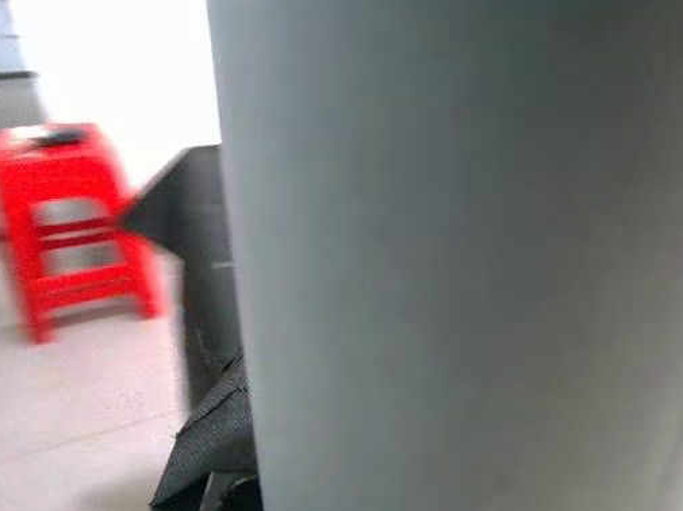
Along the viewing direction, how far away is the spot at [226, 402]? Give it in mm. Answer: 76
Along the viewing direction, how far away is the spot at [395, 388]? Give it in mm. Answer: 45
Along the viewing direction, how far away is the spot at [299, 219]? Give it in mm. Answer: 43
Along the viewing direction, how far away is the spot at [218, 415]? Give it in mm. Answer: 73
